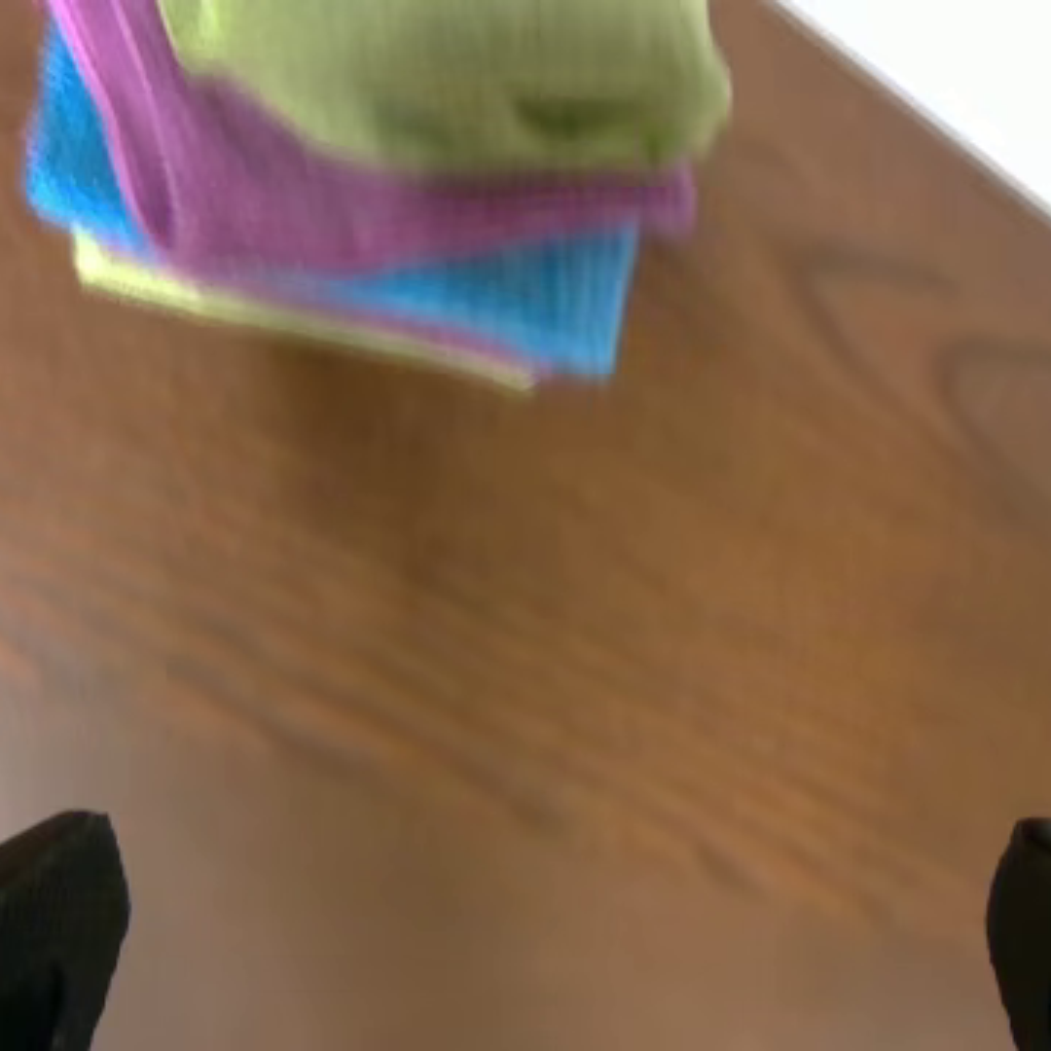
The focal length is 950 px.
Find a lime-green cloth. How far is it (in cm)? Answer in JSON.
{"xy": [427, 86], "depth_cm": 20.1}
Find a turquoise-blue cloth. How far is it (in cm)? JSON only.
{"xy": [529, 302], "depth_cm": 26.4}
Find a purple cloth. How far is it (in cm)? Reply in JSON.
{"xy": [243, 202], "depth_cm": 20.3}
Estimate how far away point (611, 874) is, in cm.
35.1
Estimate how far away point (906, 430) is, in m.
0.42
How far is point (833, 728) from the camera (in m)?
0.40
